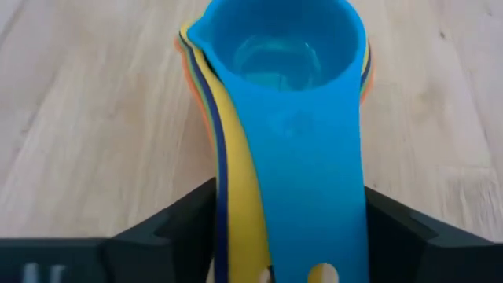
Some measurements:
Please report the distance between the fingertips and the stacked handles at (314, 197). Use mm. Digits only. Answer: 33
